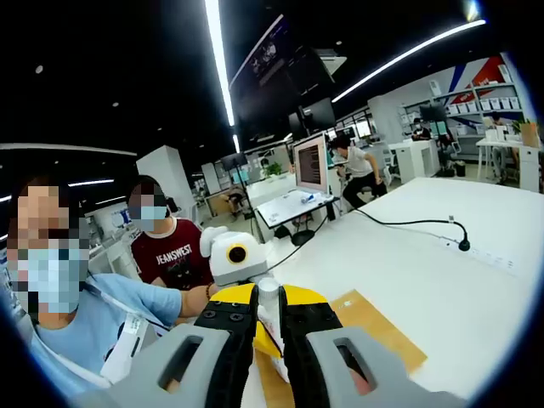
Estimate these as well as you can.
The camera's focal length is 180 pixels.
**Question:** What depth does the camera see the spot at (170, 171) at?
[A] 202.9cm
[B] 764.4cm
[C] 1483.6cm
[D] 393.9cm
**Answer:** D

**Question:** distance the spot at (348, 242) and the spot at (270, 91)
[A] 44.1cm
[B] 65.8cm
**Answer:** B

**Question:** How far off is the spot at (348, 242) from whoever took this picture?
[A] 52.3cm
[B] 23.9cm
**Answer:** A

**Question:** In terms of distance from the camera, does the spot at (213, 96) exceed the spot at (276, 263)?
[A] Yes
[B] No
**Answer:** A

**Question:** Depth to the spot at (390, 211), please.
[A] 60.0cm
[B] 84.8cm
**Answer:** A

